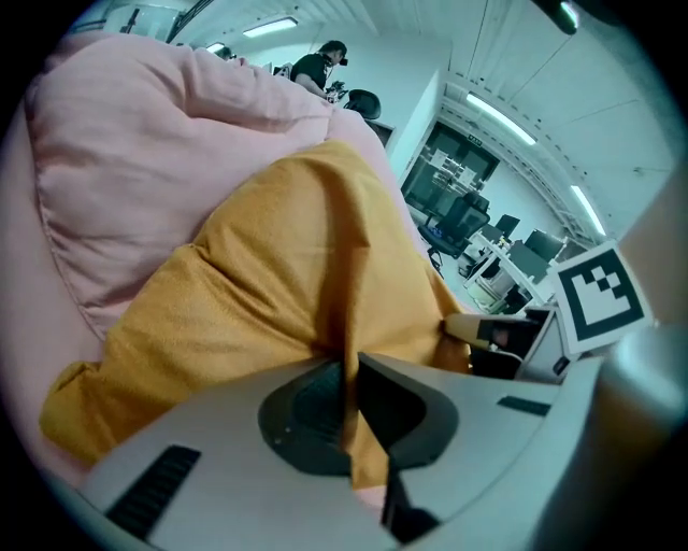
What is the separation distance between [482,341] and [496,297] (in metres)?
2.540

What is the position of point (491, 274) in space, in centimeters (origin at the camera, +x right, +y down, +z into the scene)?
(235.7, -0.8, 210.8)

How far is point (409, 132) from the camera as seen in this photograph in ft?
5.320

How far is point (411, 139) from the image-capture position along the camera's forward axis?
1.883 m

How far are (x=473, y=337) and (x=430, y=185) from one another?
459.4 cm

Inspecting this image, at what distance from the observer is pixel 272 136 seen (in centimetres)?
12.7

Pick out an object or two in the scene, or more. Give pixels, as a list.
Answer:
- orange pillow [291,269]

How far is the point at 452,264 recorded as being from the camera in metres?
2.568

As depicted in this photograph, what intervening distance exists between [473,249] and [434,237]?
292.4cm

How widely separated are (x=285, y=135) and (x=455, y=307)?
287mm

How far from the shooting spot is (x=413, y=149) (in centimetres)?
239.5

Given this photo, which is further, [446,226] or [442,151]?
[442,151]

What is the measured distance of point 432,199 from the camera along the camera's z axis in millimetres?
3650

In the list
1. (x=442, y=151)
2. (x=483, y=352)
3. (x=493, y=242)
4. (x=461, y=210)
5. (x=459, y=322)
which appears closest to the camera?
(x=483, y=352)

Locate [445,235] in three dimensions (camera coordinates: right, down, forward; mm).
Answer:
(1196, -486, 1747)

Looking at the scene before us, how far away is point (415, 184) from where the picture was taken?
366.2 cm

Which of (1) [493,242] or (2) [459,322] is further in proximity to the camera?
(1) [493,242]

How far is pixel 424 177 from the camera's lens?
3.502 metres
